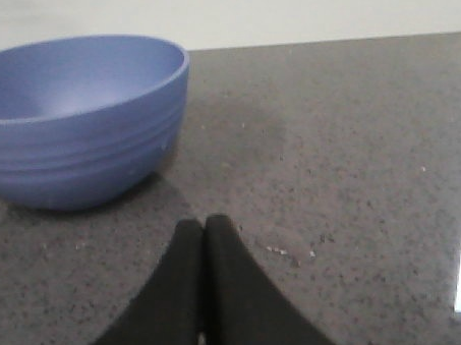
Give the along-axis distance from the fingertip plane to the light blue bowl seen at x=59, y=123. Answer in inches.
about 4.3 inches

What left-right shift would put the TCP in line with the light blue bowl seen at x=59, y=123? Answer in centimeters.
6.5 centimeters left

